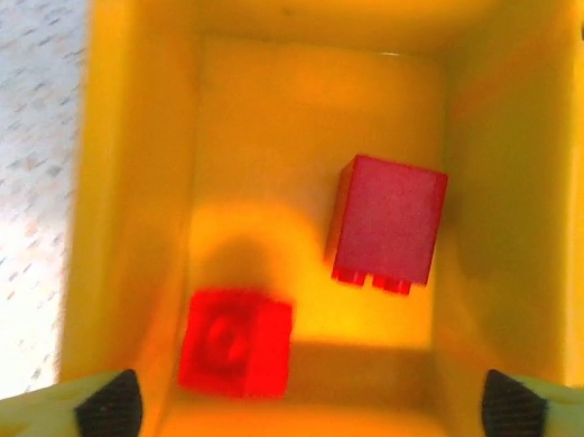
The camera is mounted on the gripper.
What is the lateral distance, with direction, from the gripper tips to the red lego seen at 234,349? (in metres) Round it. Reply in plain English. Approximately 0.02 meters to the left.
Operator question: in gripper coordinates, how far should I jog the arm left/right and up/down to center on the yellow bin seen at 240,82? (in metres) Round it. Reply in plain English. Move 0.03 meters to the left and 0.05 meters up.
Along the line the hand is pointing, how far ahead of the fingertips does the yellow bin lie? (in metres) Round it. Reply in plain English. Close to 0.11 meters.
